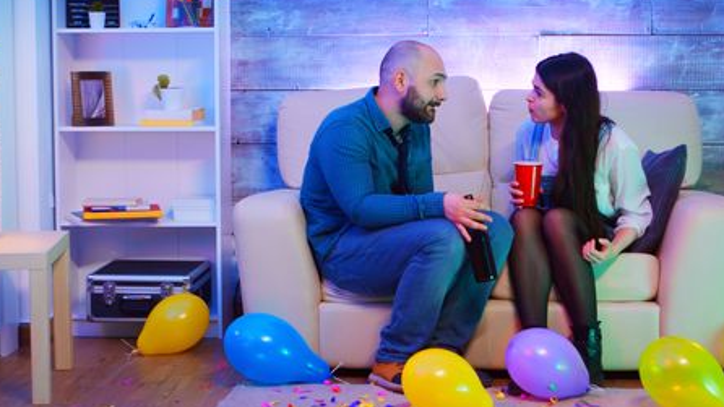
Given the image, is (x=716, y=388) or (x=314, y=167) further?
(x=314, y=167)

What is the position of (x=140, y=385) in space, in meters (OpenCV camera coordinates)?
(-0.65, 0.53, 3.65)

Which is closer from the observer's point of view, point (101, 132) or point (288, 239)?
point (288, 239)

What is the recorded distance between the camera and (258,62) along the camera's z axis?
14.8 feet

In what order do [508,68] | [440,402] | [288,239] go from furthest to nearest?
[508,68]
[288,239]
[440,402]

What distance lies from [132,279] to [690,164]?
192 cm

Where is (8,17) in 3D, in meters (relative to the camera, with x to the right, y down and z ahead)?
(-1.19, -0.63, 4.17)

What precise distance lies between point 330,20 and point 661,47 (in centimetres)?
119

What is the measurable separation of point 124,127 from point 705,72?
2076 mm

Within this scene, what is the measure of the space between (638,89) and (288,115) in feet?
4.15

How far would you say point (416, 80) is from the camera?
353cm

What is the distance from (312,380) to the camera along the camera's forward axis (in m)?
3.54

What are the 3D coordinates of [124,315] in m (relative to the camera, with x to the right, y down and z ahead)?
(-0.82, 0.38, 4.28)

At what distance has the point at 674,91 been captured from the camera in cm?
437

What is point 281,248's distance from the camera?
361 centimetres

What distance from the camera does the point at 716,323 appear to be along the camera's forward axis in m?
3.57

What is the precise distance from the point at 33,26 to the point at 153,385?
1.37 m

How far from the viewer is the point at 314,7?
4463 millimetres

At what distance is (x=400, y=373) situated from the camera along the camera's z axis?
11.3ft

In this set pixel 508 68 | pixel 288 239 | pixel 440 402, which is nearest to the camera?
pixel 440 402

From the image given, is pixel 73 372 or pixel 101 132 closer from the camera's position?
pixel 73 372

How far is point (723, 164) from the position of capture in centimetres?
443

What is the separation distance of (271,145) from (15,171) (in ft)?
2.97
